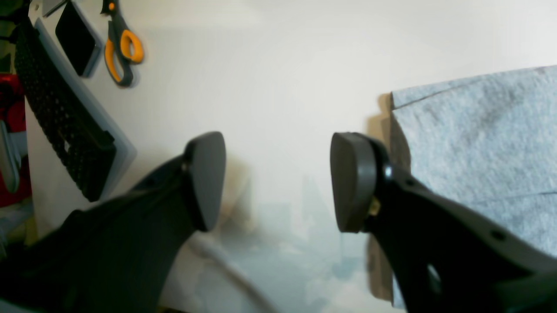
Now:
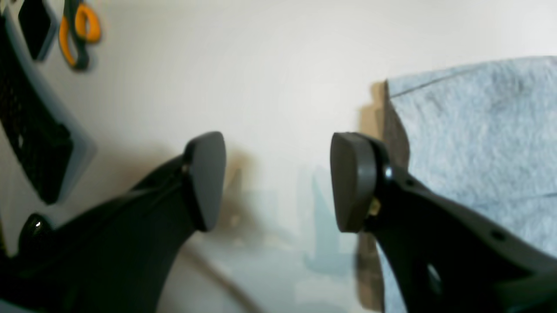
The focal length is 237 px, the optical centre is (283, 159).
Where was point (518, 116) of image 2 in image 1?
[514, 122]
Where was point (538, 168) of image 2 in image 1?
[532, 170]
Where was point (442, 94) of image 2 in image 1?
[437, 106]
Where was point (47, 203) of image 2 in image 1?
[89, 201]
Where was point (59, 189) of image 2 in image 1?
[102, 188]
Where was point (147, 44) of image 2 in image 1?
[182, 63]
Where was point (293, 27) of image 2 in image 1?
[308, 47]
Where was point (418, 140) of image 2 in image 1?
[418, 146]
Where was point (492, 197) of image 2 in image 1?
[490, 195]
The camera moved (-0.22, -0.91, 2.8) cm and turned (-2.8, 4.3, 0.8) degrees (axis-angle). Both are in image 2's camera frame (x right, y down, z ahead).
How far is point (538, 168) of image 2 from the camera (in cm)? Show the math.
Match in image 1: (532, 170)
Lens distortion: too large to triangulate
Depth by eye: about 15.8 cm
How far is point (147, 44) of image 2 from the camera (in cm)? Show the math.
Match in image 1: (182, 63)
Lens distortion: small
With the camera's turn undone = (182, 63) rotated by (2.8, -4.3, -0.8) degrees = (156, 47)
Parallax in x = 156 - 147 = 9 px, too small to triangulate
Depth by eye: about 29.3 cm
